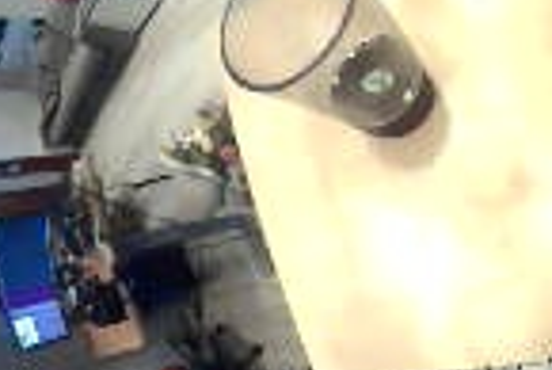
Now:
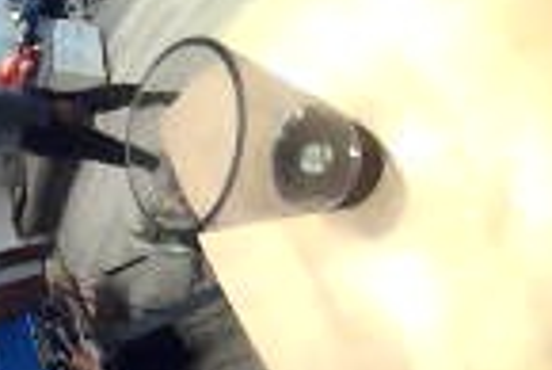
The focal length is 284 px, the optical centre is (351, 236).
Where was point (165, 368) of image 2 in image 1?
[172, 283]
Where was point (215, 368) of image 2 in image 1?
[217, 295]
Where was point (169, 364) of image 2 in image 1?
[176, 280]
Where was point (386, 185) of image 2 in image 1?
[430, 125]
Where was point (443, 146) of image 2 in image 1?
[490, 100]
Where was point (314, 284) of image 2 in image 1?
[344, 206]
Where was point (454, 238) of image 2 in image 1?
[484, 185]
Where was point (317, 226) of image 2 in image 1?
[360, 145]
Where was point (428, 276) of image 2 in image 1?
[452, 216]
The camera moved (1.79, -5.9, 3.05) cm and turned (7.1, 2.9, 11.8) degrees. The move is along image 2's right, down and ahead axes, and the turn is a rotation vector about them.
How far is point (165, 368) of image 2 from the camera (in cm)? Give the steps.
In image 1: (172, 283)
Lens distortion: too large to triangulate
Depth ~ 175.1 cm
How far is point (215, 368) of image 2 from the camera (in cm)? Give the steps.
In image 1: (217, 295)
Lens distortion: too large to triangulate
Depth ~ 161.3 cm
